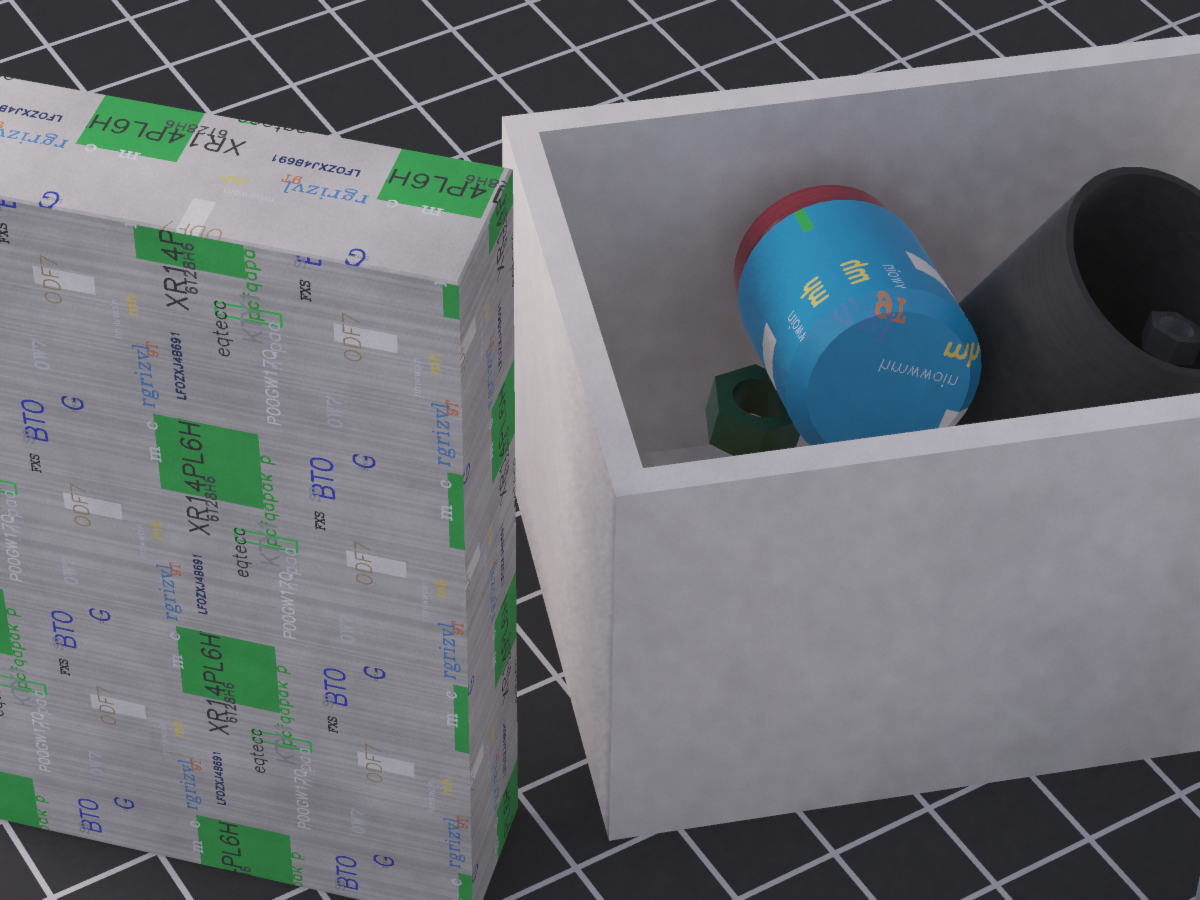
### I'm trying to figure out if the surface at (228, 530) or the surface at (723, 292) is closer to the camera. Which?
surface at (228, 530)

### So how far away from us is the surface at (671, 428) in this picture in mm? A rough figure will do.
1343

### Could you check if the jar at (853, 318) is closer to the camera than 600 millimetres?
No.

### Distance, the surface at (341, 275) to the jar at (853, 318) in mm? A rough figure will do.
246

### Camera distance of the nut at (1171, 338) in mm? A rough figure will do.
1219

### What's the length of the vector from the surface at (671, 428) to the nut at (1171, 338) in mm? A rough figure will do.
217

